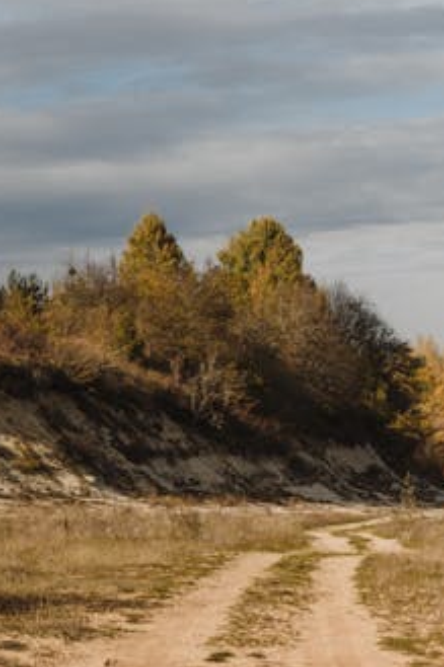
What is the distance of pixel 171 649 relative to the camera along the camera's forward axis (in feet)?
58.8

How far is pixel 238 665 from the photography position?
16.6 meters

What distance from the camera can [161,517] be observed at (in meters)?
48.1

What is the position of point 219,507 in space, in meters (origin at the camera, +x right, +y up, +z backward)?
(-0.13, -9.04, -61.42)

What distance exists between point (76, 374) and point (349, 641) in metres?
51.9

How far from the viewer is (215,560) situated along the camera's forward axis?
3423 centimetres

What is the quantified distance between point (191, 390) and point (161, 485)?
13.2 metres

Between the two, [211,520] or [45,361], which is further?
[45,361]

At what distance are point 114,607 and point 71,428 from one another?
142ft

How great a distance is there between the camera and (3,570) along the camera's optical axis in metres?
27.5

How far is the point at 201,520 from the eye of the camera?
48634mm

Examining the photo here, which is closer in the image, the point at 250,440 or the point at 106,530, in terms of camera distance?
the point at 106,530

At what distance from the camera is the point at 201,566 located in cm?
3209

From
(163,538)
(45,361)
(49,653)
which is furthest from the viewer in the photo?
(45,361)

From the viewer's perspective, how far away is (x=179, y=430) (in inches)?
2874

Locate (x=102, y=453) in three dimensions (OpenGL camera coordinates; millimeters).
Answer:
(-6466, -6533, -65110)

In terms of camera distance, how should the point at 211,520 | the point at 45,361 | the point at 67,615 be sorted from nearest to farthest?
the point at 67,615
the point at 211,520
the point at 45,361

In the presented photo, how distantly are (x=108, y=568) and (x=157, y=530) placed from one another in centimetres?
1272

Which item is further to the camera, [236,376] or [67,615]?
[236,376]

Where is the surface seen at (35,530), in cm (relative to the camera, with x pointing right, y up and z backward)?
(-607, -643, -3909)

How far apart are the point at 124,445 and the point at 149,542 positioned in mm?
29026

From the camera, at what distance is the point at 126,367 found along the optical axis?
75.4 m

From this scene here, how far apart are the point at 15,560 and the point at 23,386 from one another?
3624 cm
